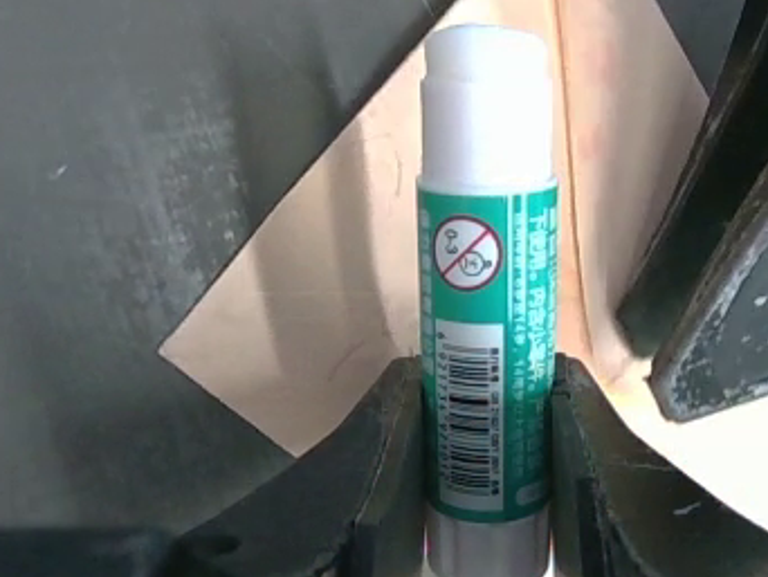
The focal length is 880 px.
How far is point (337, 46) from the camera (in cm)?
14.3
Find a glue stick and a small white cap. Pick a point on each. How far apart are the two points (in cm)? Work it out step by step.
Glue stick: pixel (488, 182), depth ≈ 11.4 cm
Small white cap: pixel (479, 557), depth ≈ 12.6 cm
Gap in the image plane ≈ 5.3 cm
Depth gap = 12.6 − 11.4 = 1.2 cm
Distance = √(gap in the image plane² + depth gap²) = √(5.3² + 1.2²) = 5.4 cm
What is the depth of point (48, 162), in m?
0.118
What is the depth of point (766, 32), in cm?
15.9
